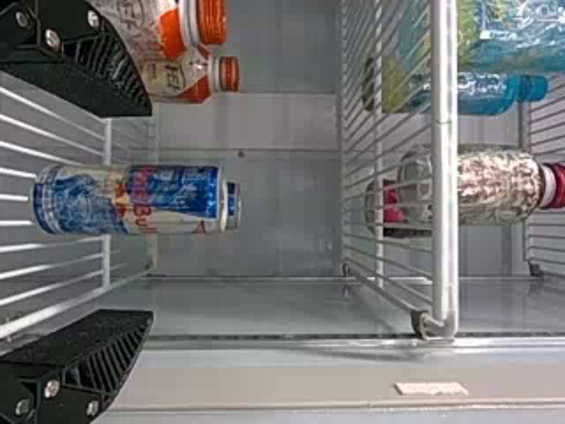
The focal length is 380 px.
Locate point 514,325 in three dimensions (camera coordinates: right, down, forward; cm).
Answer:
(18.8, 9.2, 30.5)

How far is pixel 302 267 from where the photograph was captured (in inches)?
22.32

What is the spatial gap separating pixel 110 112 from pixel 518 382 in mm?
251

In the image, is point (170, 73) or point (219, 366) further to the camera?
point (170, 73)

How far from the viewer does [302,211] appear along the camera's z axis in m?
0.569

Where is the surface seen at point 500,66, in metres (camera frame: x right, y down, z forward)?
(0.177, -0.118, 0.305)

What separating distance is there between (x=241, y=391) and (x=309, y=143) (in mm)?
421

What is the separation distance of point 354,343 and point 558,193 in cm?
20.2

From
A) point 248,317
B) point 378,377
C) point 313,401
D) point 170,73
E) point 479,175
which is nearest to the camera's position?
point 313,401

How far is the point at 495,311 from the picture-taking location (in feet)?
1.178

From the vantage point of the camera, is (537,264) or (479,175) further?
(537,264)

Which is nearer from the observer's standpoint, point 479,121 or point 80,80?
point 80,80

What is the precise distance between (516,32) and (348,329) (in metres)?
0.261

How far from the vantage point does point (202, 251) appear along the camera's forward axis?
564mm

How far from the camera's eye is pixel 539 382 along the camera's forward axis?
0.672ft

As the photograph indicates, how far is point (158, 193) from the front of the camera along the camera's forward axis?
0.906ft

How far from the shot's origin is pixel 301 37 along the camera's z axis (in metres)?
0.575

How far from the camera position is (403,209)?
0.321 meters

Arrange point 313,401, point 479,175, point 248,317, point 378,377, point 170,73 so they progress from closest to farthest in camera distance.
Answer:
point 313,401
point 378,377
point 479,175
point 248,317
point 170,73

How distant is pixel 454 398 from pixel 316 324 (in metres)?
0.141

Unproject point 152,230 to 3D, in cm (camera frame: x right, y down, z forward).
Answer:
(-9.7, 1.4, 28.8)

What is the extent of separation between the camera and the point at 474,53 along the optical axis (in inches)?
11.51

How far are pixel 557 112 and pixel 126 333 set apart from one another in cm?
60.9
